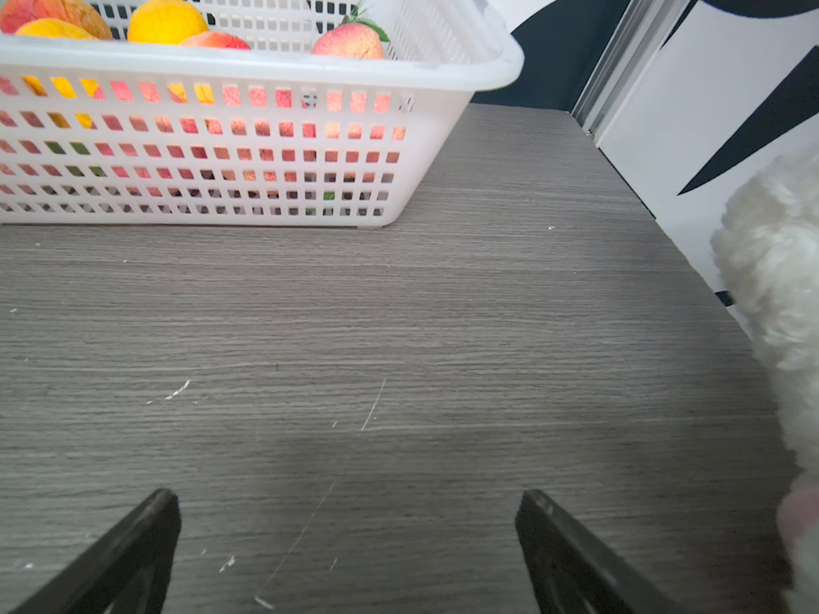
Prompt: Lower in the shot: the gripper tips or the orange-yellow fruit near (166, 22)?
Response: In the shot, the gripper tips appear lower than the orange-yellow fruit near (166, 22).

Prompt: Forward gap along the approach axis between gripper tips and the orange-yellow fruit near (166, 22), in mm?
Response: Depth-wise, along the approach, the orange-yellow fruit near (166, 22) lies in front of the fingers by 189 mm.

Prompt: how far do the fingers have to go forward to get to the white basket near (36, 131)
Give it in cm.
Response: Measured along the approach axis, the fingertips are short of the white basket near (36, 131) by 11 cm.

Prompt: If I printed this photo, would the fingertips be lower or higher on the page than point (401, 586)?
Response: The fingertips are higher in the photo.

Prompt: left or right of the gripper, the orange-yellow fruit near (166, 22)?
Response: Relative to the end effector, the orange-yellow fruit near (166, 22) falls on the left.

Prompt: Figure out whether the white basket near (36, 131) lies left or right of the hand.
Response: The lateral correction needed for the white basket near (36, 131) is to the left.

